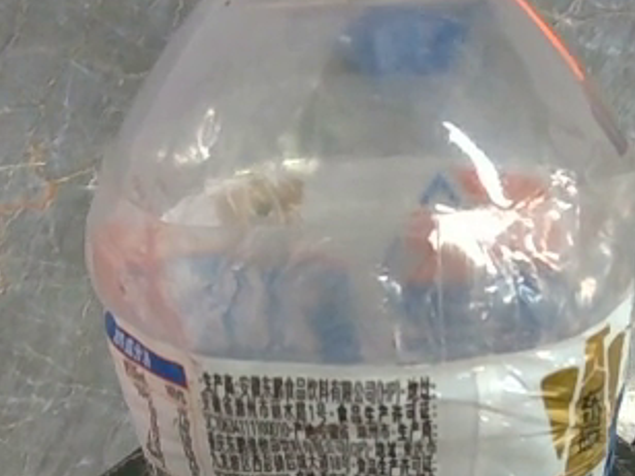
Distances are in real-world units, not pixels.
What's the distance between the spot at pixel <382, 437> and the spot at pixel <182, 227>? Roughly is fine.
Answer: roughly 1 in
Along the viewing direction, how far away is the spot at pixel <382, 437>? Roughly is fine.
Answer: roughly 3 in
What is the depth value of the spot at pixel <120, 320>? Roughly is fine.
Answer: roughly 3 in
